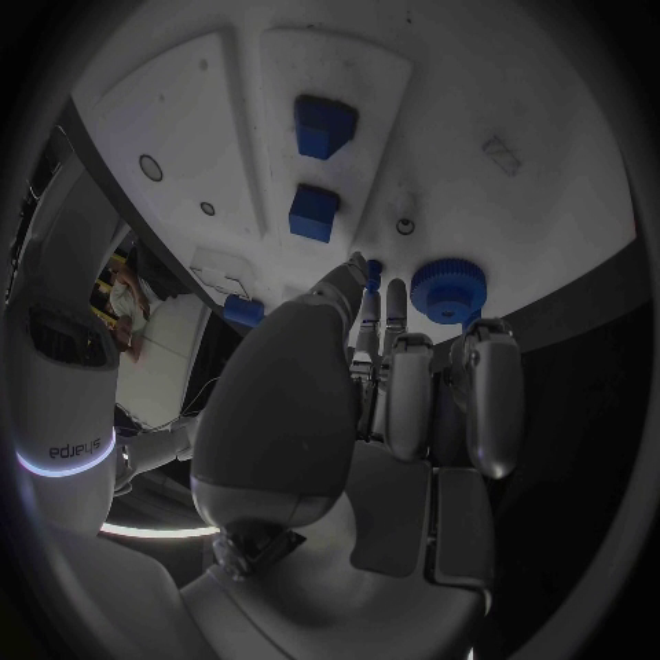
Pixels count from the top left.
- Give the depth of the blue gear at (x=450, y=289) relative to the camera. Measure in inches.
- approximately 4.6 in
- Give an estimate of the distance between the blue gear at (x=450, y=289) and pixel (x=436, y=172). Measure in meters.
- approximately 0.069 m
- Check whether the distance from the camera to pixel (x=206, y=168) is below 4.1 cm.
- no
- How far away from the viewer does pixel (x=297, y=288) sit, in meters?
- approximately 0.204 m
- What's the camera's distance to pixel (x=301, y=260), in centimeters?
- approximately 14.2 cm
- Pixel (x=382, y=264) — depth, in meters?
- approximately 0.138 m
